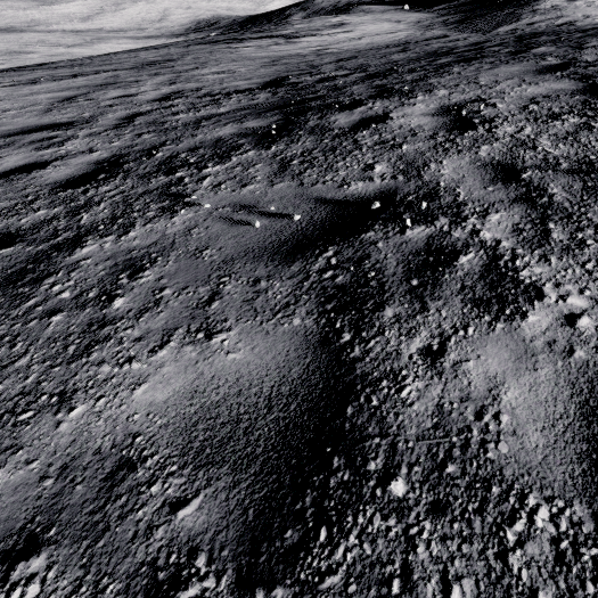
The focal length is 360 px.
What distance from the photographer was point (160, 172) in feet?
12.9

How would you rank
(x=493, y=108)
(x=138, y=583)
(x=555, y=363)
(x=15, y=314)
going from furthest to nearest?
(x=493, y=108), (x=15, y=314), (x=555, y=363), (x=138, y=583)

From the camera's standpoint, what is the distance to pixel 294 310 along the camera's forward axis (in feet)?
6.42

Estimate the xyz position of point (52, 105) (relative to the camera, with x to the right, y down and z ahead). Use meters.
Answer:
(-4.71, -3.72, 7.29)

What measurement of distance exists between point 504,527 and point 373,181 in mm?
2606

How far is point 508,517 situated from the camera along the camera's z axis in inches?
43.3

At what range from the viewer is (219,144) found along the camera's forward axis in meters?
4.45

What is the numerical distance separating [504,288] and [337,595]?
5.17 feet

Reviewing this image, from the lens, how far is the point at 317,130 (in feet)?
14.3

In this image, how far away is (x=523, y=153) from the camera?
10.4 feet

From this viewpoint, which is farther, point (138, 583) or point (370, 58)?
point (370, 58)

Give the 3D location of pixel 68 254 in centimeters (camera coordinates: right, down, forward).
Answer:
(-170, -33, 279)

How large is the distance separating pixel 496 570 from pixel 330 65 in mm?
11107

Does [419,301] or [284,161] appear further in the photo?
[284,161]

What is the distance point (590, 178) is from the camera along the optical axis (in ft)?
8.81

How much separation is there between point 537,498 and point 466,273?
46.8 inches

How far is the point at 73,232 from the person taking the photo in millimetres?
3067

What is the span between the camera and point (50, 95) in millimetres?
8076

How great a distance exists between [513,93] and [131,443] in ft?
18.8

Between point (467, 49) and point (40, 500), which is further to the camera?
point (467, 49)

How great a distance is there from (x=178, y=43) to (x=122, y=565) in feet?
69.3

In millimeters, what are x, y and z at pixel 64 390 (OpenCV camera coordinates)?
(-1088, 426, 1747)

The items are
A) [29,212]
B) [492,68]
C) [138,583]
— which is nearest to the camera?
[138,583]
